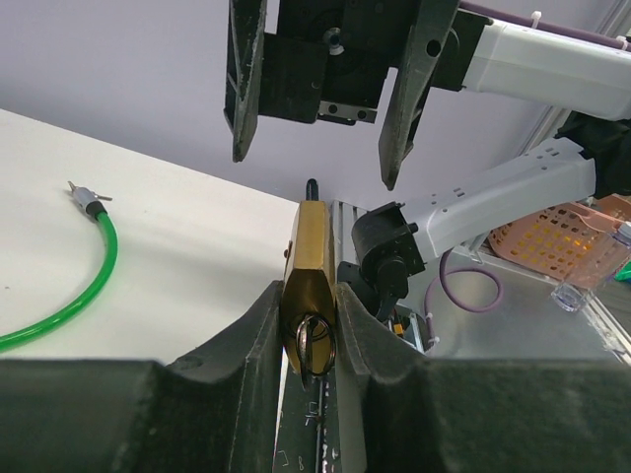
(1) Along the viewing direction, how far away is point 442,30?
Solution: Point 442,30 sits about 20.2 cm away.
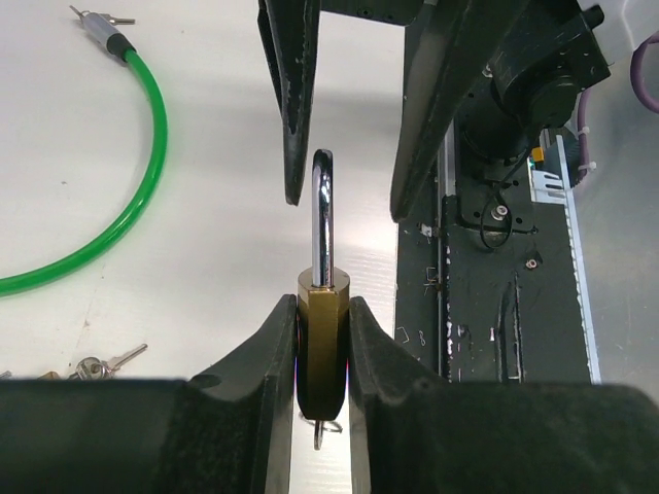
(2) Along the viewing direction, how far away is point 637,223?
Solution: Point 637,223 sits about 38.6 cm away.
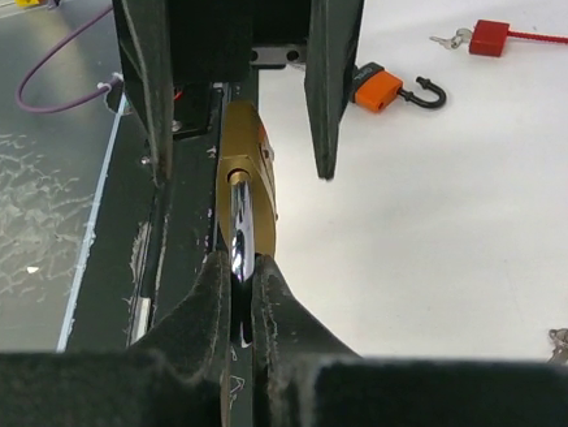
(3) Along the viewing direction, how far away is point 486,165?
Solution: Point 486,165 sits about 44.4 cm away.
